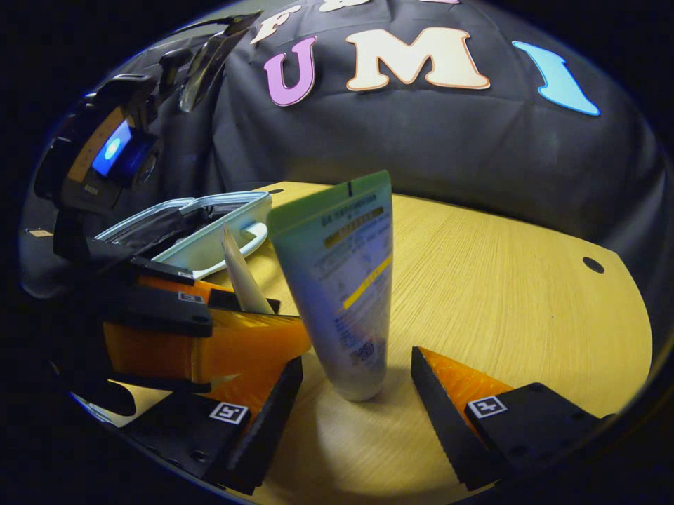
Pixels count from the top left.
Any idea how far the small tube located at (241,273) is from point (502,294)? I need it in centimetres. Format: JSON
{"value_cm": 26.8}
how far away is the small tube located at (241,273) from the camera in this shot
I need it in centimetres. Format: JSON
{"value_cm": 13.5}
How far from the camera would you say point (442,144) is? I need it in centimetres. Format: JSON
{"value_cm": 44.6}
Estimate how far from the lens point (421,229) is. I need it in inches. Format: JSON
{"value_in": 15.1}
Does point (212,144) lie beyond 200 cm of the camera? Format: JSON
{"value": false}
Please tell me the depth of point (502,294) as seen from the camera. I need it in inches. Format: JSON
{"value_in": 8.2}
